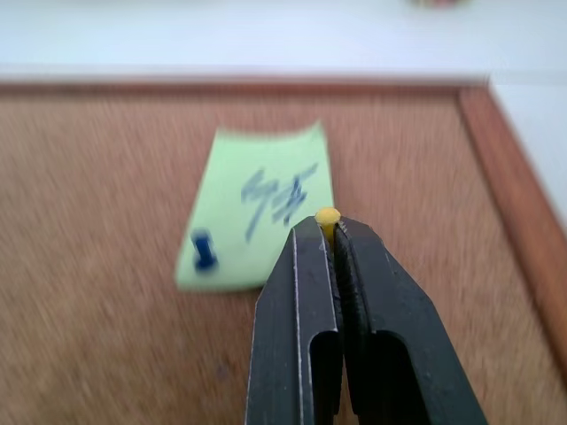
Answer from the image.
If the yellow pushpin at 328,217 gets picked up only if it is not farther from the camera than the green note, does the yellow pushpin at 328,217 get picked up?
yes
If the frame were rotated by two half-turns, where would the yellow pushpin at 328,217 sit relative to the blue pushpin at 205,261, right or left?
right
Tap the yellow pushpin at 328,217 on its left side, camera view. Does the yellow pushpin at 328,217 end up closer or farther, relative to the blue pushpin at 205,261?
farther
